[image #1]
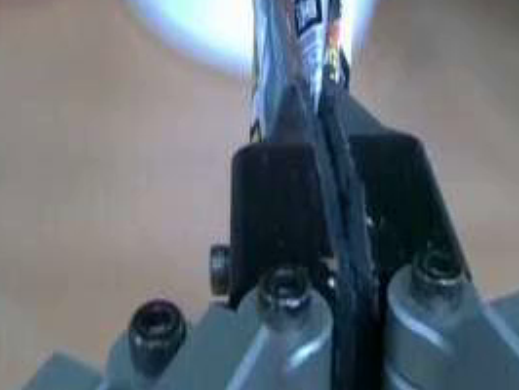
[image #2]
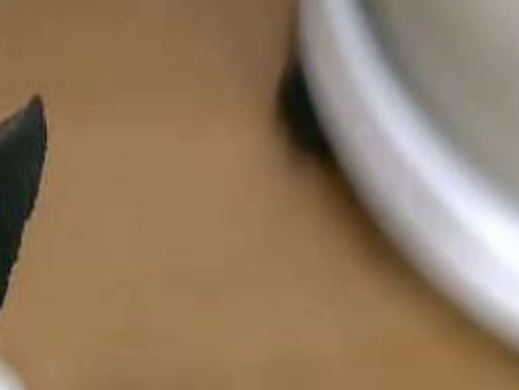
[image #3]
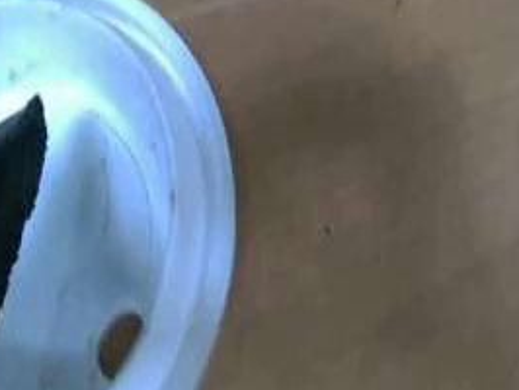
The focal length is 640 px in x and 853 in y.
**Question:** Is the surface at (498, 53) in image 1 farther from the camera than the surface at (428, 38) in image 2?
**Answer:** yes

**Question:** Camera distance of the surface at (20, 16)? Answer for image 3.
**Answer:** 14.3 centimeters

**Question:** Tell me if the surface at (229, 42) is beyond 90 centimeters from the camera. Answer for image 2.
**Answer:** no

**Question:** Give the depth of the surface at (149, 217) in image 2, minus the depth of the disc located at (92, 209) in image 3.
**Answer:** 28.9 centimeters

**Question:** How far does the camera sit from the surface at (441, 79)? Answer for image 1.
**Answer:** 77.5 centimeters

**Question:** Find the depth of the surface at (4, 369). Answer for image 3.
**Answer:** 13.7 centimeters

